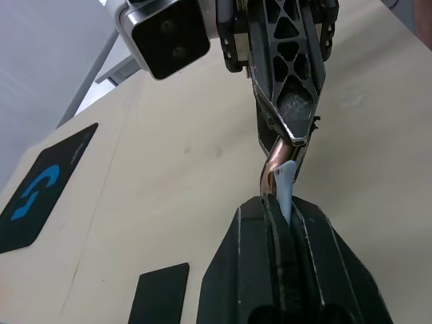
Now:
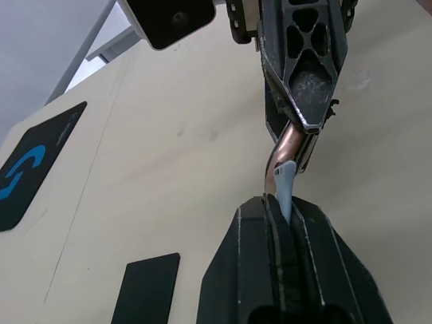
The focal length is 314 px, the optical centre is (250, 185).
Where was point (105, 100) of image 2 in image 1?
[115, 121]
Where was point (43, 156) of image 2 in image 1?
[57, 175]
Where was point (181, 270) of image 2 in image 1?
[190, 278]
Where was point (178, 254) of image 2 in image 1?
[187, 264]
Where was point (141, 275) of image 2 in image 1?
[153, 285]
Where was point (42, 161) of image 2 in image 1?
[57, 180]
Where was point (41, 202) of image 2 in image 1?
[56, 219]
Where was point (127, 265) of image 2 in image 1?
[140, 276]
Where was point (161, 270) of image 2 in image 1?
[172, 280]
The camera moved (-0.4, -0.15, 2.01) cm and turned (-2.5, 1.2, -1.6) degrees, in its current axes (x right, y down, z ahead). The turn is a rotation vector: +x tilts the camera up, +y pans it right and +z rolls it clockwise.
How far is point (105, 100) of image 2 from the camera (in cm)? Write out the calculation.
In image 1: (115, 121)
Lens distortion: small
With the camera's turn undone = (115, 121) rotated by (2.5, -1.2, 1.6) degrees = (108, 102)
Shift in x = 108 - 105 = 3 px, too small to triangulate
Estimated depth ≈ 59.2 cm
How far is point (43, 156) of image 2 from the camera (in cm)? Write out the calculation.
In image 1: (57, 175)
Lens distortion: small
With the camera's turn undone = (57, 175) rotated by (2.5, -1.2, 1.6) degrees = (48, 155)
Shift in x = 48 - 43 = 5 px, too small to triangulate
Estimated depth ≈ 55.0 cm
